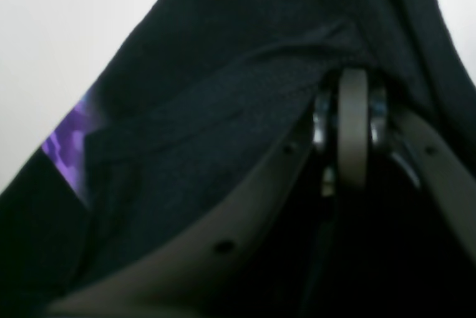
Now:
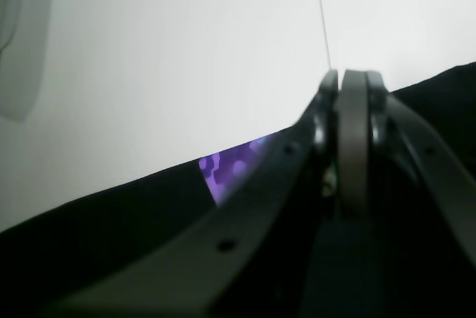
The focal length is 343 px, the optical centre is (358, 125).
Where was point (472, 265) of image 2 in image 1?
on the gripper
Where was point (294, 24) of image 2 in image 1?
out of view
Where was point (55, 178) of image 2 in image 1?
out of view
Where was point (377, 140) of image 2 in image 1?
on the gripper
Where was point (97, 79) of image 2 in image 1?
out of view
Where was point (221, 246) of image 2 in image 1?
on the gripper
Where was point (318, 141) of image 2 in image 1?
on the gripper
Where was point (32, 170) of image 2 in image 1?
out of view
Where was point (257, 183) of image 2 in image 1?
on the gripper
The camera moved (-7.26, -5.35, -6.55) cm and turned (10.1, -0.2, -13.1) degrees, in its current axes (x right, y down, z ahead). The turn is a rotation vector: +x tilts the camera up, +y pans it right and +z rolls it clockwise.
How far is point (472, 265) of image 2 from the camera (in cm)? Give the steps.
Match in image 1: it moves with the camera, so can't triangulate
Estimated depth ≈ 5.6 cm
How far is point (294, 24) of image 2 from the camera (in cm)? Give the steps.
Match in image 1: out of view, so can't triangulate
Estimated depth ≈ 28.0 cm
